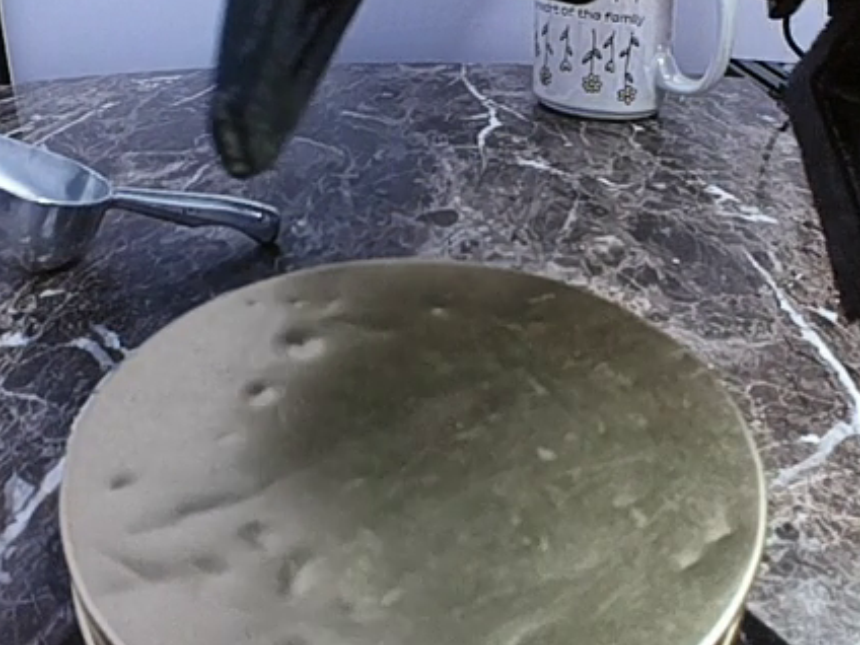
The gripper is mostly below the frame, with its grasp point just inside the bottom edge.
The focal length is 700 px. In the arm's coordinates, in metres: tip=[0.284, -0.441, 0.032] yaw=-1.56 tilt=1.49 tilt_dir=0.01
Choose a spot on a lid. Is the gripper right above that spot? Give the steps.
Lid: pixel (400, 502)
Where the gripper would land: (414, 632)
Gap right in the picture ≈ 0.000 m
Gap up in the picture ≈ -0.008 m, after correcting for the viewing angle (in raw pixels, the point is above the landing spot)
Picture right, in the arm's axes = (cos(yaw), sin(yaw)) = (cos(-1.56), sin(-1.56)) = (0.011, -1.000)
Picture up, in the arm's axes = (-sin(yaw), cos(yaw)) = (1.000, 0.011)
Move = gap right × picture right + gap up × picture up = 0.000 × (0.011, -1.000) + (-0.008) × (1.000, 0.011) = (-0.008, 0.000) m
Target = tip + move = (0.284, -0.441) + (-0.008, 0.000) = (0.276, -0.441) m
Distance to move = √((-0.008)² + 0.000²) = 0.008 m
Lined up (within 0.02 m)? 0.008 < 0.02, so yes
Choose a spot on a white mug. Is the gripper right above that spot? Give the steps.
White mug: pixel (603, 55)
Where the gripper would land: (414, 632)
Gap right in the picture ≈ 0.115 m
Gap up in the picture ≈ 0.328 m
Picture right, in the arm's axes = (cos(yaw), sin(yaw)) = (cos(-1.56), sin(-1.56)) = (0.011, -1.000)
Picture up, in the arm's axes = (-sin(yaw), cos(yaw)) = (1.000, 0.011)
Move = gap right × picture right + gap up × picture up = 0.115 × (0.011, -1.000) + 0.328 × (1.000, 0.011) = (0.329, -0.111) m
Target = tip + move = (0.284, -0.441) + (0.329, -0.111) = (0.613, -0.552) m
Distance to move = √(0.329² + (-0.111)²) = 0.347 m
Lined up (within 0.02 m)? 0.347 ≥ 0.02, so no
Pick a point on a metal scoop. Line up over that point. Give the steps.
Metal scoop: pixel (13, 197)
Where the gripper would land: (414, 632)
Gap right in the picture ≈ -0.133 m
Gap up in the picture ≈ 0.142 m
Picture right, in the arm's axes = (cos(yaw), sin(yaw)) = (cos(-1.56), sin(-1.56)) = (0.011, -1.000)
Picture up, in the arm's axes = (-sin(yaw), cos(yaw)) = (1.000, 0.011)
Move = gap right × picture right + gap up × picture up = -0.133 × (0.011, -1.000) + 0.142 × (1.000, 0.011) = (0.141, 0.135) m
Target = tip + move = (0.284, -0.441) + (0.141, 0.135) = (0.425, -0.306) m
Distance to move = √(0.141² + 0.135²) = 0.195 m
Lined up already (within 0.02 m)? 0.195 ≥ 0.02, so no
